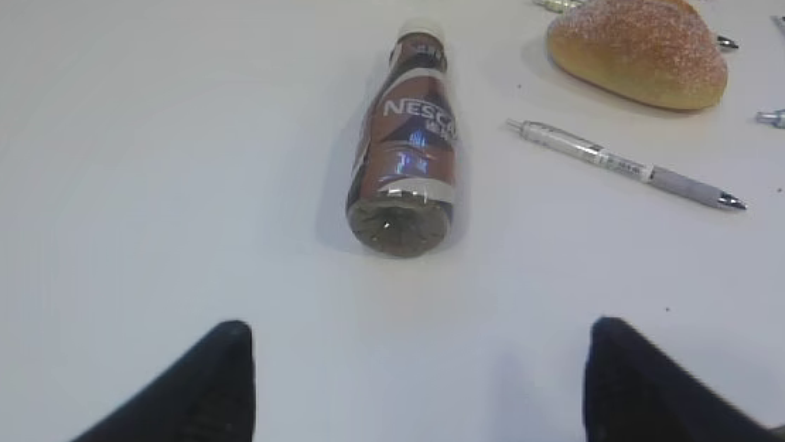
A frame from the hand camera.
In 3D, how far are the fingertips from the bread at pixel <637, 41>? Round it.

roughly 0.35 m

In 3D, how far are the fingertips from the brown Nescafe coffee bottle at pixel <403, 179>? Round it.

roughly 0.23 m

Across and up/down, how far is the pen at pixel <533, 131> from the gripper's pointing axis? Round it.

right: 0.08 m, down: 0.05 m

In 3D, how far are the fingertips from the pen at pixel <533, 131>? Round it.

roughly 0.34 m

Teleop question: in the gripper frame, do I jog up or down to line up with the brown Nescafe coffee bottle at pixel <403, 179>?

down

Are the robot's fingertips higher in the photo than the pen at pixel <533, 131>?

no

